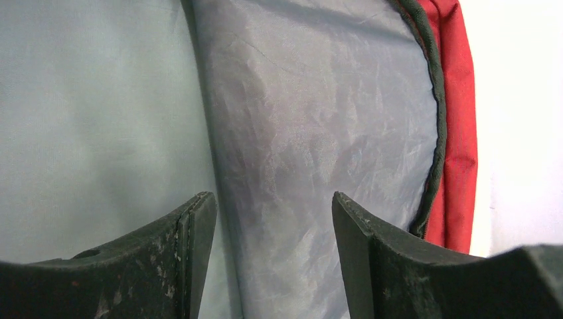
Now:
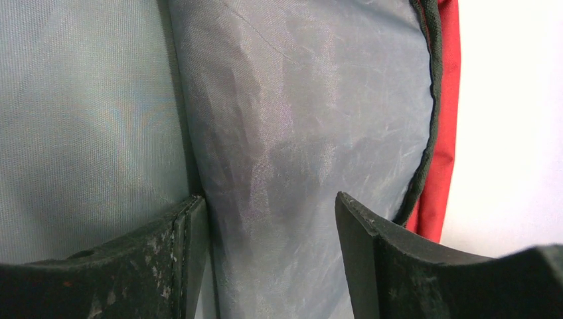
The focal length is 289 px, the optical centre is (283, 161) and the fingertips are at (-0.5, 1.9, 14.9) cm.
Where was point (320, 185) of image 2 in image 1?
[327, 178]
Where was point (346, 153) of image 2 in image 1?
[347, 148]
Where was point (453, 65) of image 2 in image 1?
[464, 71]
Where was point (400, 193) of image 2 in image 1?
[416, 192]
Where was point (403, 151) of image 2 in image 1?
[408, 150]
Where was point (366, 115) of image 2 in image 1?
[362, 115]
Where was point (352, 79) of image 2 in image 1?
[345, 84]
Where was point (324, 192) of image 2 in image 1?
[329, 183]
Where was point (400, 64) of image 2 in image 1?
[392, 70]
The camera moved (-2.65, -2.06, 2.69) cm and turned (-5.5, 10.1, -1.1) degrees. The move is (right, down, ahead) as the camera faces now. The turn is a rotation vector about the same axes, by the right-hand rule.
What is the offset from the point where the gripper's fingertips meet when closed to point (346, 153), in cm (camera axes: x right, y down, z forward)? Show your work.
Same point in image 1: (347, 148)
Lens distortion: small
With the camera's turn undone = (347, 148) rotated by (5.5, -10.1, 1.1) degrees = (296, 121)
Shift in x = 296 - 346 = -50 px
Pixels from centre = 296 - 283 = 13 px
Depth = (focal length * move right - pixels from centre * move ahead) / shift = (289 * (-2.65) - 13 * 2.69) / (-50) = (-765.85 - 34.97) / (-50) = -800.82 / (-50) = 16.0 cm
Right of the camera = (x - centre x) * depth / focal length = (346 - 283) * 16.0 / 289 = 3.5 cm
Down from the camera = (y - centre y) * depth / focal length = (153 - 161) * 16.0 / 289 = -0.4 cm
From the fingertips = (right, down, depth) - fingertips = (3.5, -0.4, 16.0) - (-0.5, 1.9, 14.9) = (4.0, -2.3, 1.1) cm
If I closed now, would that point be between the fingertips? no
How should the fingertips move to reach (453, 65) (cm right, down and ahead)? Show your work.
Same point in image 1: (464, 71)
Lens distortion: small
With the camera's turn undone = (464, 71) rotated by (5.5, -10.1, 1.1) degrees = (406, 52)
Shift in x = 406 - 453 = -47 px
Pixels from centre = 406 - 283 = 123 px
Depth = (focal length * move right - pixels from centre * move ahead) / shift = (289 * (-2.65) - 123 * 2.69) / (-47) = (-765.85 - 330.87) / (-47) = -1096.72 / (-47) = 23.3 cm
Right of the camera ~ 13.9 cm
Down from the camera ~ -7.8 cm
From the fingertips = (right, down, depth) - fingertips = (13.9, -7.8, 23.3) - (-0.5, 1.9, 14.9) = (14.4, -9.7, 8.4) cm
If I closed now, would that point be between the fingertips? no
